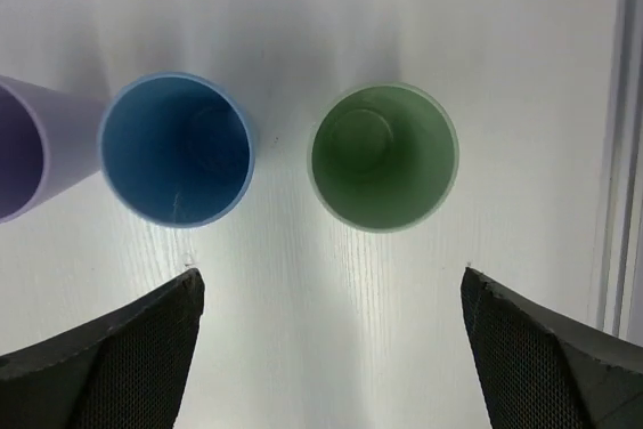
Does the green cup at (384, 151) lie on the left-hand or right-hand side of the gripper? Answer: right
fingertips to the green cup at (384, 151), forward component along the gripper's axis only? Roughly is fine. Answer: about 21cm
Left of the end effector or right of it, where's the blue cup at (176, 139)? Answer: left
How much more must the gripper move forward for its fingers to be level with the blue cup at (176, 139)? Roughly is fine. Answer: about 19cm
